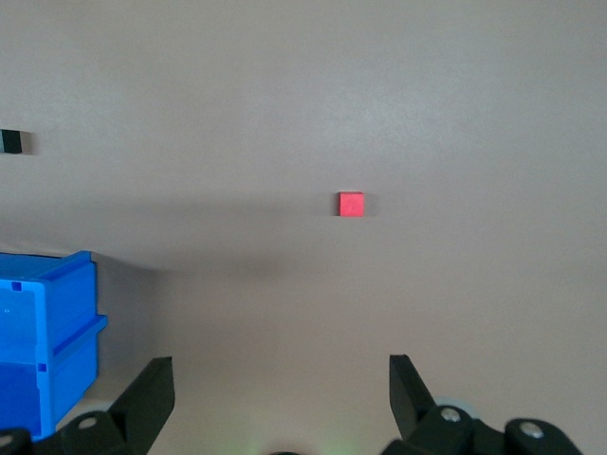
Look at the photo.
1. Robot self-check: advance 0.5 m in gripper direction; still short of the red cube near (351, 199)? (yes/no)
No.
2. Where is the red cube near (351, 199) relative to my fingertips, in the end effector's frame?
0.083 m right, 0.058 m up and 0.400 m forward.
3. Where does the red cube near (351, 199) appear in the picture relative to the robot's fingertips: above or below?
Above.
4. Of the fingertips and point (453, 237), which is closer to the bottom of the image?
The fingertips.
